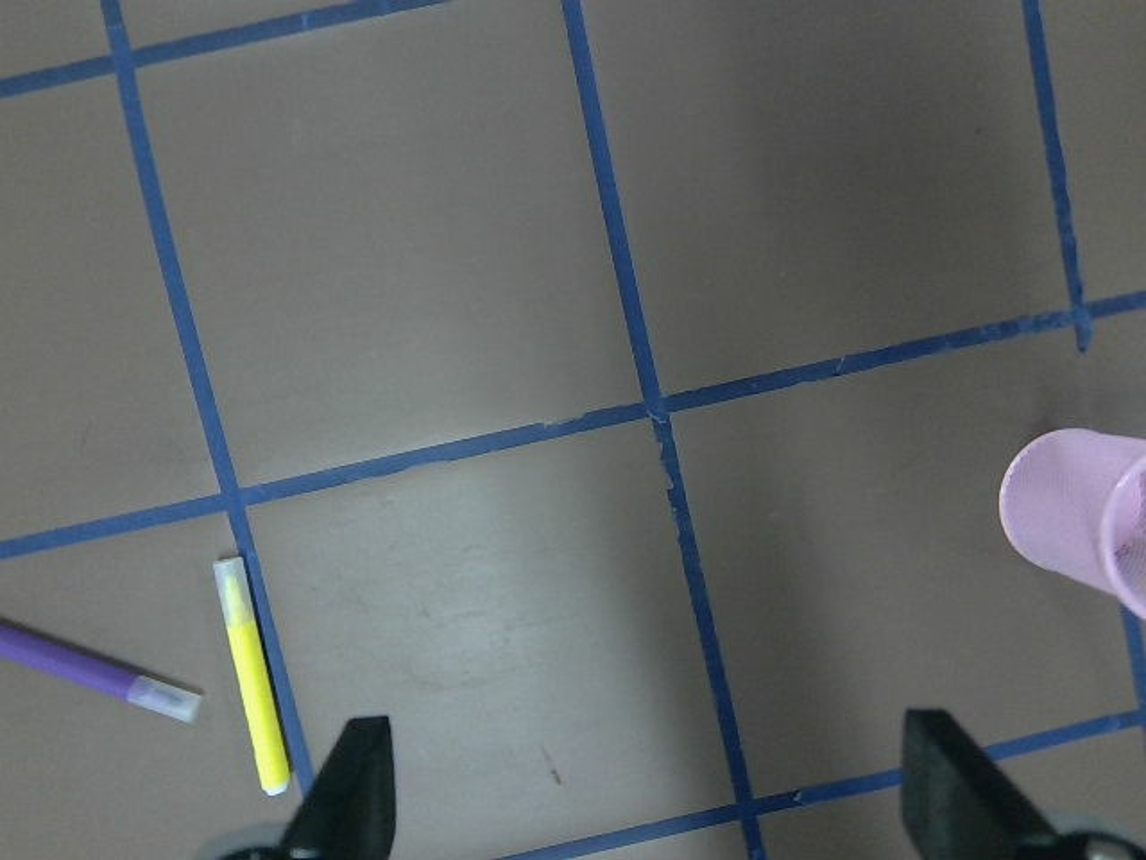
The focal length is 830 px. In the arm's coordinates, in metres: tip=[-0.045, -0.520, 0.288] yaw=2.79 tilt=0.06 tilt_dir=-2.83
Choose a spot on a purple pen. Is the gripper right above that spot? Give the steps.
Purple pen: at (22, 645)
Going straight down, the gripper lands at: (576, 502)
Gap right in the picture ≈ -0.294 m
Gap up in the picture ≈ -0.070 m
Picture right, in the arm's axes = (cos(yaw), sin(yaw)) = (cos(2.79), sin(2.79)) = (-0.939, 0.344)
Picture up, in the arm's axes = (-sin(yaw), cos(yaw)) = (-0.344, -0.939)
Move = gap right * picture right + gap up * picture up = -0.294 * (-0.939, 0.344) + (-0.070) * (-0.344, -0.939) = (0.300, -0.035) m
Target = tip + move = (-0.045, -0.520) + (0.300, -0.035) = (0.255, -0.555) m
Distance to move = sqrt(0.300^2 + (-0.035)^2) = 0.302 m
Lined up (within 0.02 m)? 0.302 >= 0.02, so no
